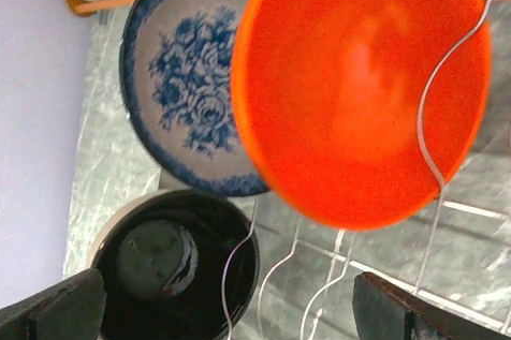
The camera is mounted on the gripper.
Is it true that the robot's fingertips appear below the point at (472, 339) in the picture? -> No.
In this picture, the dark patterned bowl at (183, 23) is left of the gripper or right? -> Confirmed: left.
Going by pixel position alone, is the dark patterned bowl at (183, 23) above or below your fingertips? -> In the frame, the dark patterned bowl at (183, 23) is above the fingertips.
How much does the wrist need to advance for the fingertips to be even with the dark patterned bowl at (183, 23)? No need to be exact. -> Still 14 cm.
